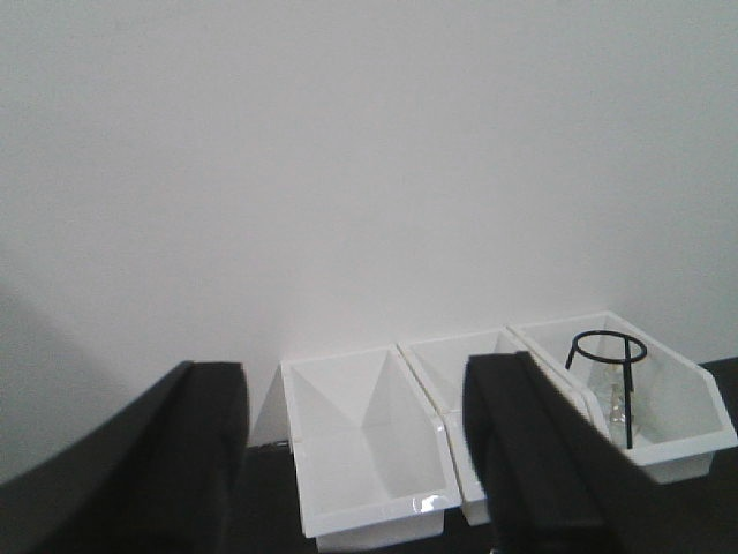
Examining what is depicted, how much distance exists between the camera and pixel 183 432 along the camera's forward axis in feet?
0.297

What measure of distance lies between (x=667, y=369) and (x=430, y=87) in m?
0.442

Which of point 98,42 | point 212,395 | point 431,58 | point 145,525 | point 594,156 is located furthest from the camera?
point 594,156

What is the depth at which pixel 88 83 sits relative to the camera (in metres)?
0.598

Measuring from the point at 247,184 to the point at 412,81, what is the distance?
0.227 metres

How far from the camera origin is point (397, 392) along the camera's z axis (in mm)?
697

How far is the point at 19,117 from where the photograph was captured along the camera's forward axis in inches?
23.34

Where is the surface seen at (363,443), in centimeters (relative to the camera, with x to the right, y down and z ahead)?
(1.1, 24.5, 72.8)

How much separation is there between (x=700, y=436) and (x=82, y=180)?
71.7 centimetres

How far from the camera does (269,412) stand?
73.8 centimetres

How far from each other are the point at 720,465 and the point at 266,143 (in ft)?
2.091

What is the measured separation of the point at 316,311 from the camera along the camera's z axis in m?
0.717

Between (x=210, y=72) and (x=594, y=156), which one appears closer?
(x=210, y=72)

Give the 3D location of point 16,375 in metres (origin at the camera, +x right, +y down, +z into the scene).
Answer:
(-0.390, 0.143, 0.660)

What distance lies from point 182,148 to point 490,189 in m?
0.378

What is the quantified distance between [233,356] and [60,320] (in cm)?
20.0

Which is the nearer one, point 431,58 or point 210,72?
point 210,72

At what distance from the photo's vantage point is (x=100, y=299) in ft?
2.156

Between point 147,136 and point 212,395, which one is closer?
point 212,395

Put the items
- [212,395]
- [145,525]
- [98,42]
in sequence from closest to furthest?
1. [145,525]
2. [212,395]
3. [98,42]

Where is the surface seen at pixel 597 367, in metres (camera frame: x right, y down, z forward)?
(0.288, 0.137, 0.676)

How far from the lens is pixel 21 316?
643 millimetres

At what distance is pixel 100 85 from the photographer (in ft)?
1.972
